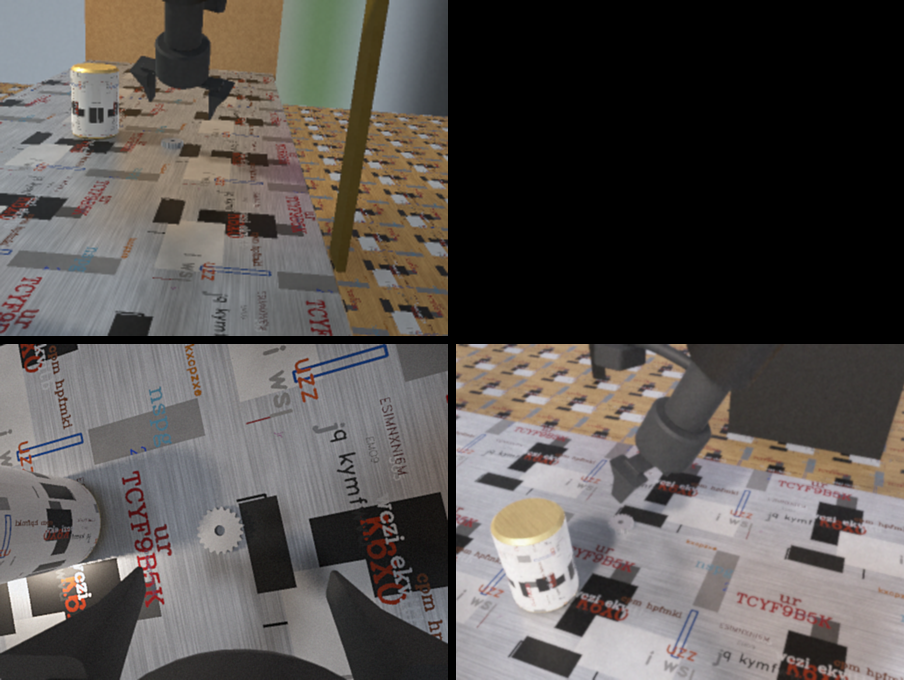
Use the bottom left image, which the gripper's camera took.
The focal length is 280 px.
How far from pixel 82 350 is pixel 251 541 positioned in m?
0.210

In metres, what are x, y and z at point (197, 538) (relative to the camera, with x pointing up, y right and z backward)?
(-0.020, -0.020, -0.215)

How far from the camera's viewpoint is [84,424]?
233 mm

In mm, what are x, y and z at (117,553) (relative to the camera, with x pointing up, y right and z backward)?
(-33, -86, -226)

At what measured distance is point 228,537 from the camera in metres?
0.202

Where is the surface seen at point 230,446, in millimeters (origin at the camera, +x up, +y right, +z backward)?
(49, 5, -212)

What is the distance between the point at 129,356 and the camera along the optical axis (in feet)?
0.746

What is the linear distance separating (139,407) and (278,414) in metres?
0.110

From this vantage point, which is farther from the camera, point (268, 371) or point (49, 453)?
point (49, 453)

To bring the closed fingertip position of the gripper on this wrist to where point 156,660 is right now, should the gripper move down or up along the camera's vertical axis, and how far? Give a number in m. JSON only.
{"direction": "down", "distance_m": 0.080}

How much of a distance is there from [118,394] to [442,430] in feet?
0.779

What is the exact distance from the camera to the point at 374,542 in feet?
0.634

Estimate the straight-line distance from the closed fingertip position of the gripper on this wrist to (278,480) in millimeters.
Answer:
92

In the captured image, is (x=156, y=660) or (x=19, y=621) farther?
(x=19, y=621)

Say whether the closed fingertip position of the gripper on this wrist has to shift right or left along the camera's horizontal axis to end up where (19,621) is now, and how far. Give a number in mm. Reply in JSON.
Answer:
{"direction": "left", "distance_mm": 180}

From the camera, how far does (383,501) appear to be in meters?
0.193

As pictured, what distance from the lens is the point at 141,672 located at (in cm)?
22.0

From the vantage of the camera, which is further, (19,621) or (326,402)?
(19,621)

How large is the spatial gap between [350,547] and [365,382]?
115mm

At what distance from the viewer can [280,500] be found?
0.671ft

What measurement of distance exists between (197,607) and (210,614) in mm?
11

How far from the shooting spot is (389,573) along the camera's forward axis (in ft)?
0.627

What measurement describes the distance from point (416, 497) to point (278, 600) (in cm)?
11.7

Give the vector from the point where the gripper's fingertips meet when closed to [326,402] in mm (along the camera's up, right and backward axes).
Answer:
(113, 67, -59)

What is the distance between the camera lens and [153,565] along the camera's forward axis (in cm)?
22.0
